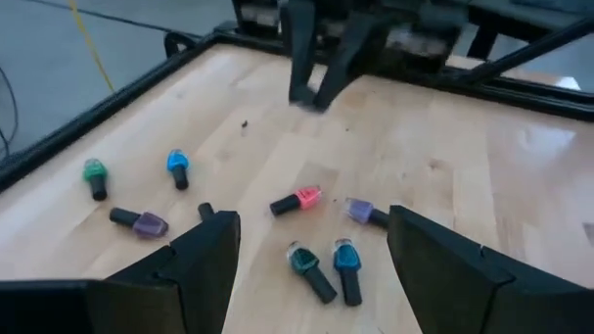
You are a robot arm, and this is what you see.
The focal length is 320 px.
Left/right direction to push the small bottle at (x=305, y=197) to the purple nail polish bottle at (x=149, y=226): left.
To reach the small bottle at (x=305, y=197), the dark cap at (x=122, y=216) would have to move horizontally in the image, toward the right.
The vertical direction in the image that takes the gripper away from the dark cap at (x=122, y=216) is up.
